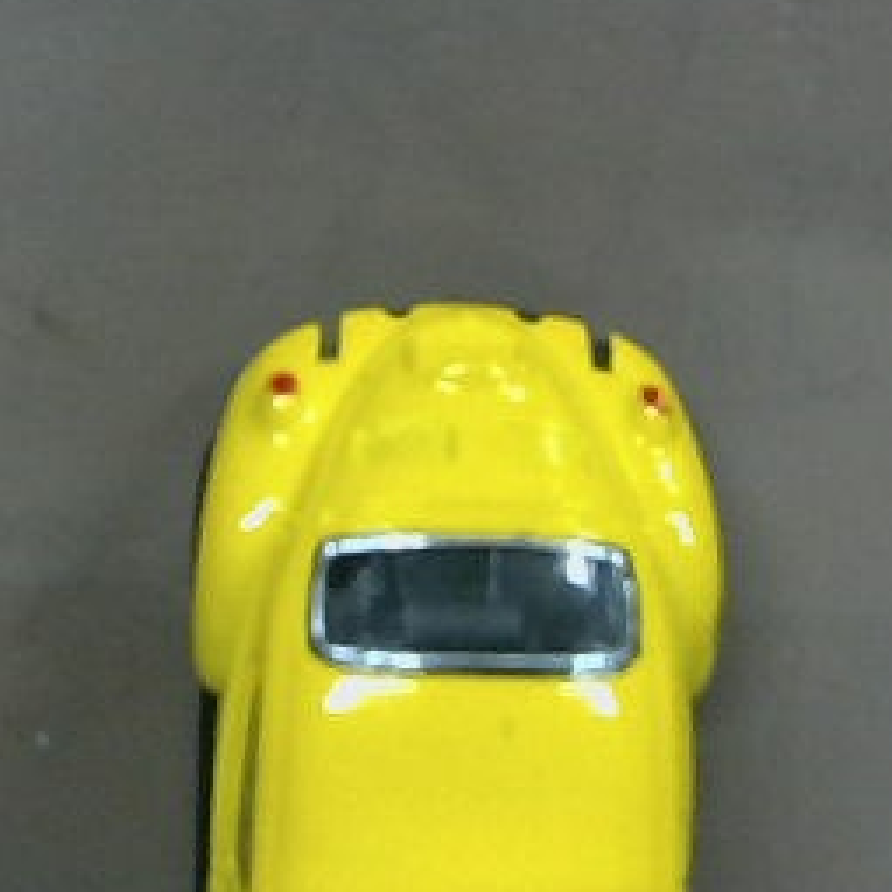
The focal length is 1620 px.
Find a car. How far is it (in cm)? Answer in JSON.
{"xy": [459, 522], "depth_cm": 13.2}
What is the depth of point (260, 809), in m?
0.13
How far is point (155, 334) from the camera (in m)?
0.16
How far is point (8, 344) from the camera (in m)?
0.16
